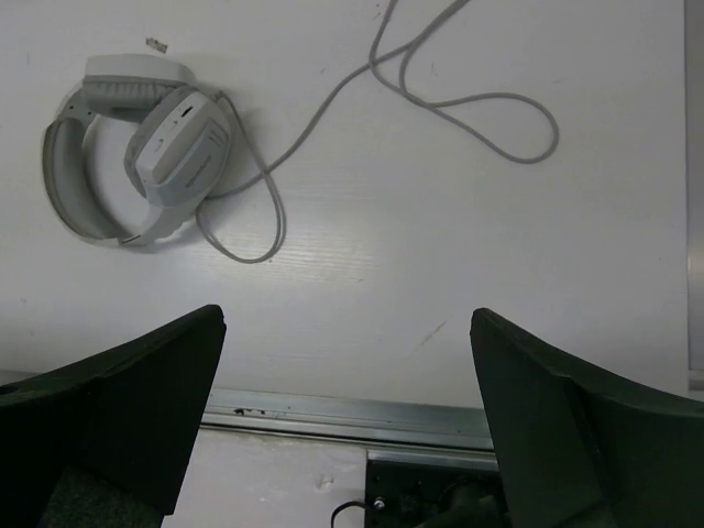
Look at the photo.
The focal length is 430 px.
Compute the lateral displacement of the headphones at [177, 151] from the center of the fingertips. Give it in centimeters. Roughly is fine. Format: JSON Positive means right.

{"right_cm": -16}

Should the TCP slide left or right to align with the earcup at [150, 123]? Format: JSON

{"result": "left"}

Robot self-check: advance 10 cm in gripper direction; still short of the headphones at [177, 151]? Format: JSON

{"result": true}

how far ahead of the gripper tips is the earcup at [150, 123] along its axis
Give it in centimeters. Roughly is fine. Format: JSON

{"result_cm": 26}

